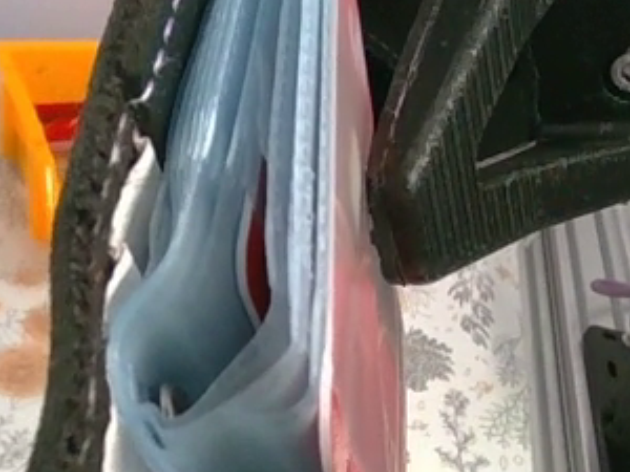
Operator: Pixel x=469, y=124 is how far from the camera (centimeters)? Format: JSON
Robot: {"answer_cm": 11}
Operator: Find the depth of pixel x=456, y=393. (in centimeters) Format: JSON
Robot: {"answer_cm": 60}
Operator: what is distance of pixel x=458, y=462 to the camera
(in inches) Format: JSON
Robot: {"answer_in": 22}
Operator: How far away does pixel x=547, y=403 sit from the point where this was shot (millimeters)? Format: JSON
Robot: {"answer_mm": 611}
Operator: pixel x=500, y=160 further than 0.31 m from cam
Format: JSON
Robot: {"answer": false}
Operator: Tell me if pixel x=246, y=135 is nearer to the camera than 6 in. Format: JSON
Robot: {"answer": true}
